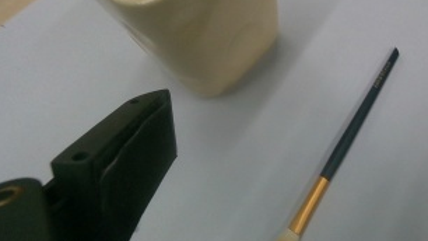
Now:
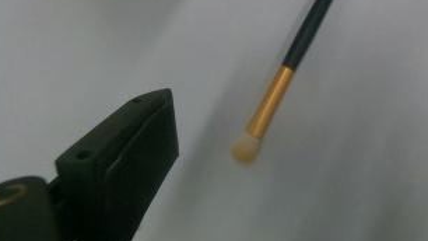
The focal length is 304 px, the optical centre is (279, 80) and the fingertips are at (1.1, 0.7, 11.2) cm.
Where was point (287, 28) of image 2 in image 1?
[325, 147]
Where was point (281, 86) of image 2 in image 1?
[318, 192]
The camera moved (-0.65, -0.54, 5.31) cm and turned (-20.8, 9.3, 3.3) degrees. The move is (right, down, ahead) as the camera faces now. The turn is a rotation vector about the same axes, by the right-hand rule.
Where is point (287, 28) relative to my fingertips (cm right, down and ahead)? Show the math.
In image 1: (325, 147)
Lens distortion: small
With the camera's turn undone = (325, 147) rotated by (20.8, -9.3, -3.3) degrees = (275, 34)
Parallax in x = 275 − 287 = -12 px
Pixels from centre = 275 − 279 = -4 px
Depth = (focal length × move right − pixels from centre × move ahead) ÷ parallax = (304 × (-0.65) − (-4) × 5.31) ÷ (-12) = (-197.6 − (-21.24)) ÷ (-12) = -176.36 ÷ (-12) = 14.7 cm
Right of the camera = (x − centre x) × depth ÷ focal length = (287 − 279) × 14.7 ÷ 304 = 0.4 cm
Down from the camera = (y − centre y) × depth ÷ focal length = (28 − 80) × 14.7 ÷ 304 = -2.5 cm
From the fingertips = (right, down, depth) − fingertips = (0.4, -2.5, 14.7) − (1.1, 0.7, 11.2) = (-0.7, -3.2, 3.5) cm
Between the fingers? no
